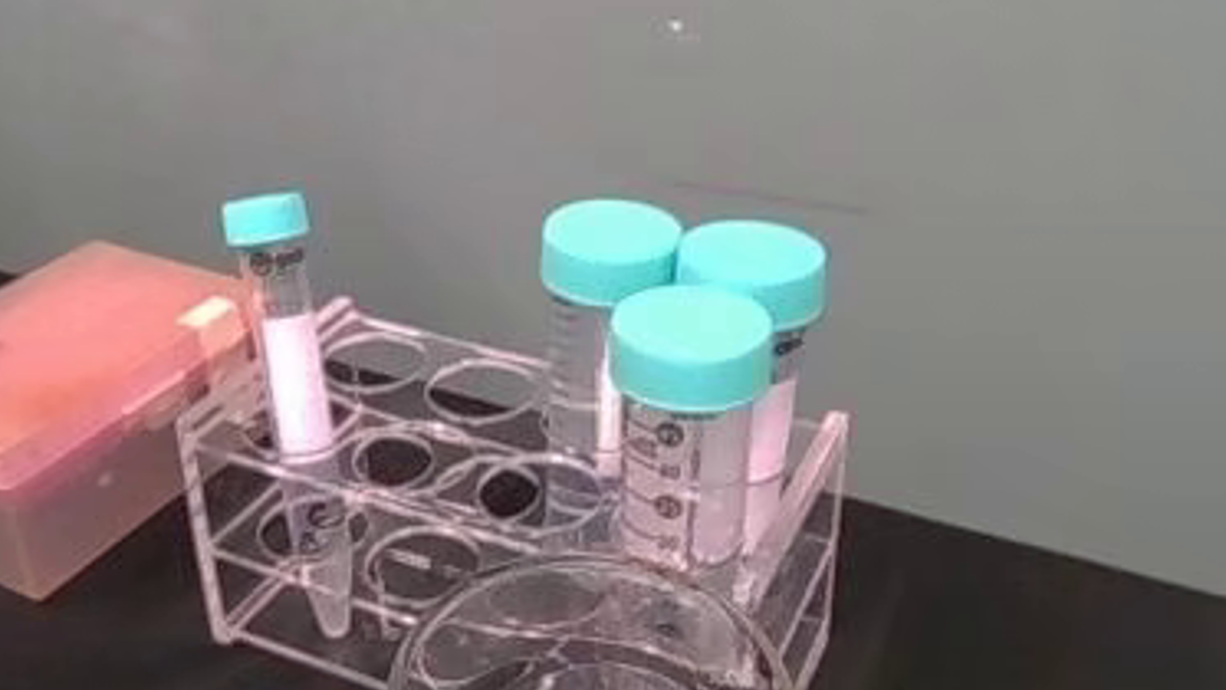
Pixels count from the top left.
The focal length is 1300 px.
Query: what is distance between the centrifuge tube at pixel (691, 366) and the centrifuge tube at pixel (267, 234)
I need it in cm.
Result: 12.1 cm
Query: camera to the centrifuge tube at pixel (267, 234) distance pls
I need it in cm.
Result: 32.7 cm
